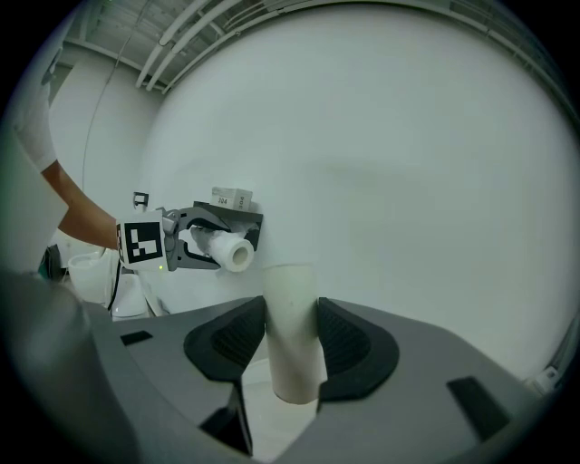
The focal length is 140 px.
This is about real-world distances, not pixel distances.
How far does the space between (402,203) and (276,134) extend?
32.9 cm

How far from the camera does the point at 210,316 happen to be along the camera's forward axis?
65 mm

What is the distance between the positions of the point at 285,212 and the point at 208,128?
515 millimetres

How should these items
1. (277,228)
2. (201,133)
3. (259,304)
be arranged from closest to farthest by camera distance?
(259,304), (277,228), (201,133)

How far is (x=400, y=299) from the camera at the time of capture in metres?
0.208

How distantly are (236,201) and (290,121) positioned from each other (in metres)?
0.244

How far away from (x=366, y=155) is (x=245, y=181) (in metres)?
0.298

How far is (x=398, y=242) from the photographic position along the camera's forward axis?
0.214 m

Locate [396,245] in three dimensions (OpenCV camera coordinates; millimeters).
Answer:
(193, 27, 215)

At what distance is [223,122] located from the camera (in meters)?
0.396

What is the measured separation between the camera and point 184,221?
203 mm

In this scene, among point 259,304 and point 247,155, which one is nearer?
point 259,304

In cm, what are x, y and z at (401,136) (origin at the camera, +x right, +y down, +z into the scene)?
(22.6, -19.3, 20.1)

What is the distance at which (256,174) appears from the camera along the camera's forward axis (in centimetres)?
33.3

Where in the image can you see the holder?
(237, 215)

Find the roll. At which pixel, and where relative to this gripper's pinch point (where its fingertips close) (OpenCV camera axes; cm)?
(229, 250), offset (-10.5, -1.7, 12.8)

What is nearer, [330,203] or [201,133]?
[330,203]

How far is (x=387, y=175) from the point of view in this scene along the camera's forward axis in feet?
0.720

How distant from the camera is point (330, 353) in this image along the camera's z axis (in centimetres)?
7.7
